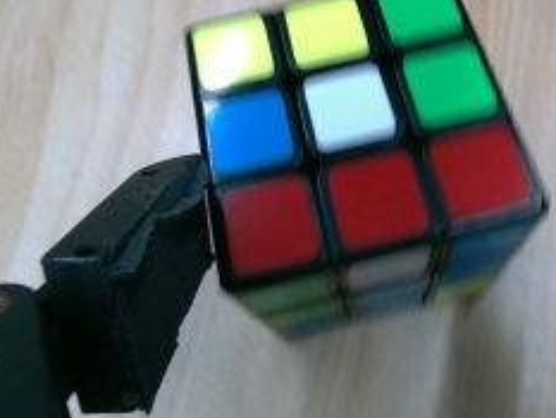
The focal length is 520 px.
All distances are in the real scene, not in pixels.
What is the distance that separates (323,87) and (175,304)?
4.2 centimetres

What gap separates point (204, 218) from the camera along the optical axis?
86mm

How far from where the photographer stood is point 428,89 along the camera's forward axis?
8.4 cm

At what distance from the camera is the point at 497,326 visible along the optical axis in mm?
126

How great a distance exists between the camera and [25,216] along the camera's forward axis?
0.164m

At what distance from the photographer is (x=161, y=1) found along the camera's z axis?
0.189 metres

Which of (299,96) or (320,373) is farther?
(320,373)

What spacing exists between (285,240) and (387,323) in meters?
0.064

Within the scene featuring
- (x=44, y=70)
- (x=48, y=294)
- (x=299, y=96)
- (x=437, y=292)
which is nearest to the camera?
(x=48, y=294)

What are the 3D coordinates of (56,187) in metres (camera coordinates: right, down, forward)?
(-0.065, -0.006, 0.166)

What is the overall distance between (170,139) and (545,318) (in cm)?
11.9

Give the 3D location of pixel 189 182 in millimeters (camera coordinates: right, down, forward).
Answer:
(-14, -4, 85)

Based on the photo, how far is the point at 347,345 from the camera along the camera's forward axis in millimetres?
132

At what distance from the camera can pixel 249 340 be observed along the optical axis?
13.7cm

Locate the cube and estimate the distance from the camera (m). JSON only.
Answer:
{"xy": [366, 158], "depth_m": 0.081}

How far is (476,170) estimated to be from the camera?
7.9cm

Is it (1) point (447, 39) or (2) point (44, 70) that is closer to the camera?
(1) point (447, 39)
